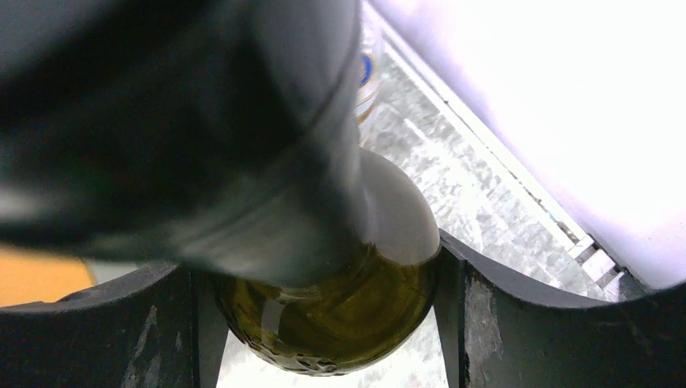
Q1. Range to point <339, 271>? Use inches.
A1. Roughly 3.9 inches.

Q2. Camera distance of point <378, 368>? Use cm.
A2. Roughly 31.4 centimeters.

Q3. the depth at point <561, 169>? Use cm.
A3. Roughly 37.4 centimeters.

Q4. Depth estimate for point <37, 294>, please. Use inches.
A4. Roughly 8.5 inches.

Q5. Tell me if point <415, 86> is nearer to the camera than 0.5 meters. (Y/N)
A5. Y.

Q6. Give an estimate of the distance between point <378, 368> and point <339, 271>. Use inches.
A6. Roughly 10.0 inches.

